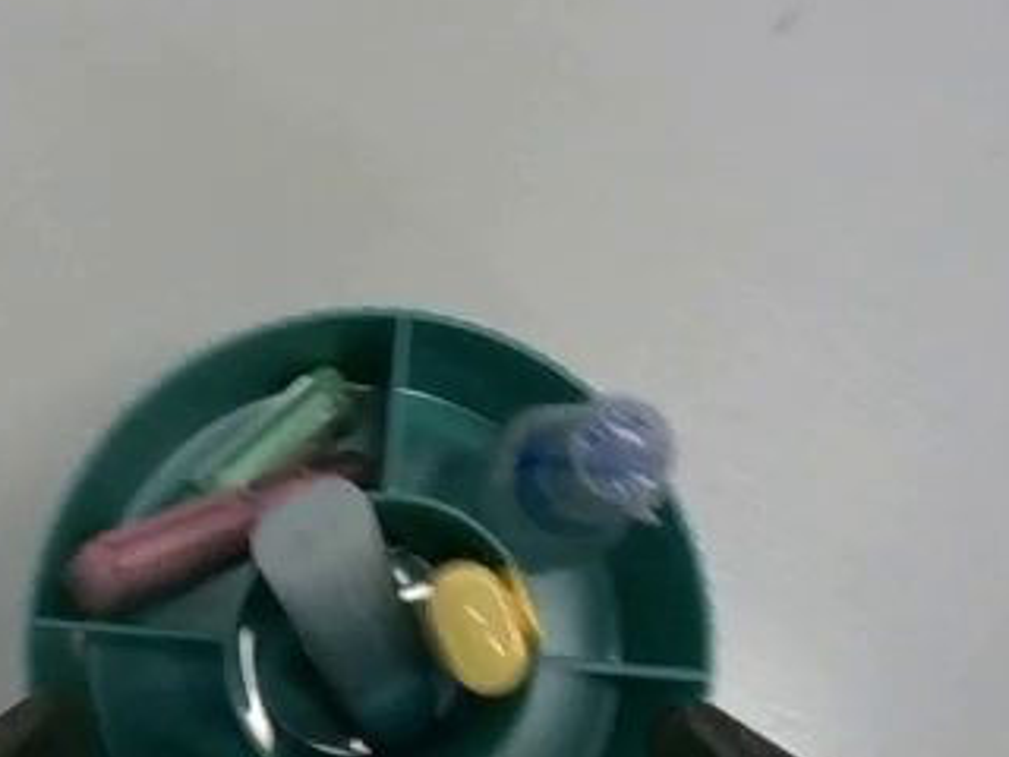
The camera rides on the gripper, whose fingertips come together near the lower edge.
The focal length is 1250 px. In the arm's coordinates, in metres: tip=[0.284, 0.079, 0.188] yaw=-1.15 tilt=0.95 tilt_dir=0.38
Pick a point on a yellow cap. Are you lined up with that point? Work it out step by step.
Yellow cap: pixel (474, 626)
Going straight down, the gripper lands at: (334, 697)
Error right in the picture ~ 0.023 m
Error up in the picture ~ 0.014 m
Picture right, in the arm's axes = (cos(yaw), sin(yaw)) = (cos(-1.15), sin(-1.15)) = (0.408, -0.913)
Picture up, in the arm's axes = (-sin(yaw), cos(yaw)) = (0.913, 0.408)
Move = error right * picture right + error up * picture up = 0.023 * (0.408, -0.913) + 0.014 * (0.913, 0.408) = (0.022, -0.015) m
Goal = tip + move = (0.284, 0.079) + (0.022, -0.015) = (0.306, 0.064) m
Length of the move = sqrt(0.022**2 + (-0.015)**2) = 0.027 m
Lined up (within 0.02 m)? 0.027 >= 0.02, so no
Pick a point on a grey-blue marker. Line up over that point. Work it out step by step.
Grey-blue marker: pixel (338, 600)
Going straight down, the gripper lands at: (334, 697)
Error right in the picture ~ 0.000 m
Error up in the picture ~ 0.020 m
Picture right, in the arm's axes = (cos(yaw), sin(yaw)) = (cos(-1.15), sin(-1.15)) = (0.408, -0.913)
Picture up, in the arm's axes = (-sin(yaw), cos(yaw)) = (0.913, 0.408)
Move = error right * picture right + error up * picture up = 0.000 * (0.408, -0.913) + 0.020 * (0.913, 0.408) = (0.018, 0.008) m
Goal = tip + move = (0.284, 0.079) + (0.018, 0.008) = (0.302, 0.087) m
Length of the move = sqrt(0.018**2 + 0.008**2) = 0.01970 m
Lined up already (within 0.02 m)? 0.01970 < 0.02, so yes
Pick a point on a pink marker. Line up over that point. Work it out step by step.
Pink marker: pixel (178, 540)
Going straight down, the gripper lands at: (334, 697)
Error right in the picture ~ -0.036 m
Error up in the picture ~ 0.036 m
Picture right, in the arm's axes = (cos(yaw), sin(yaw)) = (cos(-1.15), sin(-1.15)) = (0.408, -0.913)
Picture up, in the arm's axes = (-sin(yaw), cos(yaw)) = (0.913, 0.408)
Move = error right * picture right + error up * picture up = -0.036 * (0.408, -0.913) + 0.036 * (0.913, 0.408) = (0.018, 0.048) m
Goal = tip + move = (0.284, 0.079) + (0.018, 0.048) = (0.302, 0.127) m
Length of the move = sqrt(0.018**2 + 0.048**2) = 0.051 m
Lined up already (within 0.02 m)? 0.051 >= 0.02, so no
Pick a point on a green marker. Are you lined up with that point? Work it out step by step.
Green marker: pixel (291, 430)
Going straight down, the gripper lands at: (334, 697)
Error right in the picture ~ -0.009 m
Error up in the picture ~ 0.064 m
Picture right, in the arm's axes = (cos(yaw), sin(yaw)) = (cos(-1.15), sin(-1.15)) = (0.408, -0.913)
Picture up, in the arm's axes = (-sin(yaw), cos(yaw)) = (0.913, 0.408)
Move = error right * picture right + error up * picture up = -0.009 * (0.408, -0.913) + 0.064 * (0.913, 0.408) = (0.055, 0.034) m
Goal = tip + move = (0.284, 0.079) + (0.055, 0.034) = (0.339, 0.113) m
Length of the move = sqrt(0.055**2 + 0.034**2) = 0.065 m
Lined up (within 0.02 m)? 0.065 >= 0.02, so no
